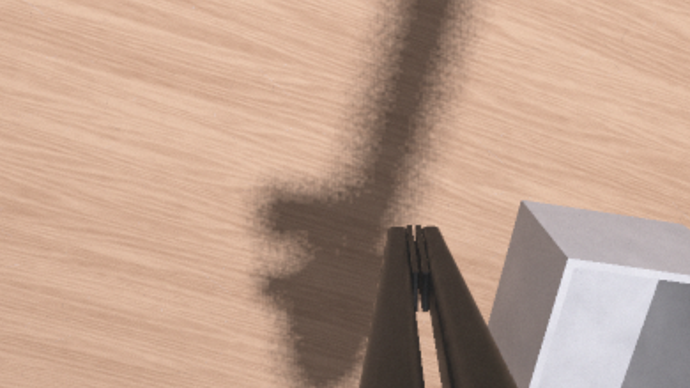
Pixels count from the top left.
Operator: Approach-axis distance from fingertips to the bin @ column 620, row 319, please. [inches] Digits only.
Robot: 8.2
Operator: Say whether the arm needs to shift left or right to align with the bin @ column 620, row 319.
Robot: right
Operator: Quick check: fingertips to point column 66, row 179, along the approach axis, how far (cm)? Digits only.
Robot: 18.8
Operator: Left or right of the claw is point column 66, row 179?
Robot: left
